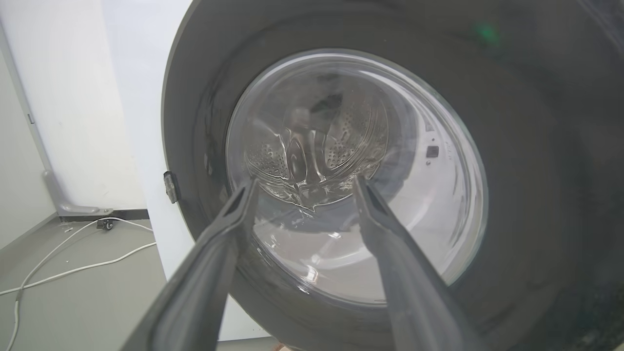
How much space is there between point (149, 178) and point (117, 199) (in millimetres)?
857

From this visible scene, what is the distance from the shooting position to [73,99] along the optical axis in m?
0.831

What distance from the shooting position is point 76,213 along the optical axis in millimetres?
974

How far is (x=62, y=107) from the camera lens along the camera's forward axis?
32.88 inches

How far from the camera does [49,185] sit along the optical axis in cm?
92.2

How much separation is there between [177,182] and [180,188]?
11 millimetres

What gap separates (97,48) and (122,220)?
2.271 ft

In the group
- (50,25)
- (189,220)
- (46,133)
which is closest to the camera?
(189,220)

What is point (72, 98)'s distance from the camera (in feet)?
2.720

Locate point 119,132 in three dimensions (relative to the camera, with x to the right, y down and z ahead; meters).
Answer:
(-0.726, -0.140, 0.896)

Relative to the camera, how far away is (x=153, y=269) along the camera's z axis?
0.796 m

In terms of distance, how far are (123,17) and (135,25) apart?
17 mm

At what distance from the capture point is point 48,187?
3.011ft

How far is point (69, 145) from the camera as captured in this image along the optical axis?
2.928 feet

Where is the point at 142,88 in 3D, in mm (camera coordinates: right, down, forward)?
(-234, -113, 328)

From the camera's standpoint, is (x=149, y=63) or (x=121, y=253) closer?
(x=149, y=63)

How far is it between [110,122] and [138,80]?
75.7cm

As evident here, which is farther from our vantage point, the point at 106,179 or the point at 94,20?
the point at 106,179

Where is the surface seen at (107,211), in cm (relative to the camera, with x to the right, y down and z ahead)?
(-86.7, 18.0, 100.4)

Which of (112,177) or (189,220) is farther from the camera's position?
(112,177)

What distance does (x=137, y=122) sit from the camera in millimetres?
345

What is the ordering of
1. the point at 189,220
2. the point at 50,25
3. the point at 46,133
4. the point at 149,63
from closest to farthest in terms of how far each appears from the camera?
the point at 149,63 → the point at 189,220 → the point at 50,25 → the point at 46,133

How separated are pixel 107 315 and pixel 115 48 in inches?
28.51
